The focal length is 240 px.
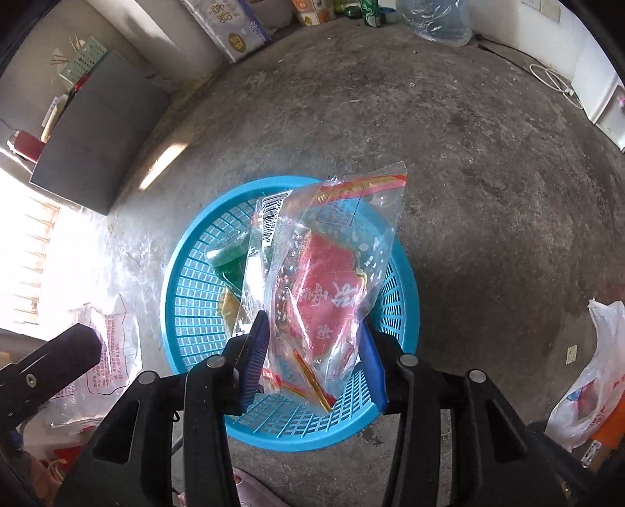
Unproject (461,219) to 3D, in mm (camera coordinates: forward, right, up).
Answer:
(346, 255, 64)

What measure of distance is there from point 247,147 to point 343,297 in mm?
512

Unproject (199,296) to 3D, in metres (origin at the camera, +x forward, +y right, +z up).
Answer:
(0.254, -0.127, -0.044)

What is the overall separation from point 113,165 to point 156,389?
0.983 meters

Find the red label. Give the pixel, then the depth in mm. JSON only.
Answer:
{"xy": [324, 281], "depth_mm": 120}

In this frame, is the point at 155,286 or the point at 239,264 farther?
the point at 155,286

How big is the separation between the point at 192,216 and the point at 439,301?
0.533 meters

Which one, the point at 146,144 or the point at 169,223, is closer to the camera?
the point at 169,223

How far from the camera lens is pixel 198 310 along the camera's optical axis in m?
0.253

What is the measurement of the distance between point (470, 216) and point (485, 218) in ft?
0.097

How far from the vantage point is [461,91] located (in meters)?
0.395

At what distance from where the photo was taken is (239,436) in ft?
0.541

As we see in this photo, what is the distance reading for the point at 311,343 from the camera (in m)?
0.119

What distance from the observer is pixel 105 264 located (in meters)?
0.614

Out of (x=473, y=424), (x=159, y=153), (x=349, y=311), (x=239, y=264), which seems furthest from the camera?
(x=159, y=153)

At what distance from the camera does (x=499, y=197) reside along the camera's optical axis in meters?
0.330

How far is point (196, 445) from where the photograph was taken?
42 millimetres

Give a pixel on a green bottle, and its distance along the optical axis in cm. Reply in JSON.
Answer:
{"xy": [231, 265], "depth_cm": 21.1}

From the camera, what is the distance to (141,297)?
0.514 metres
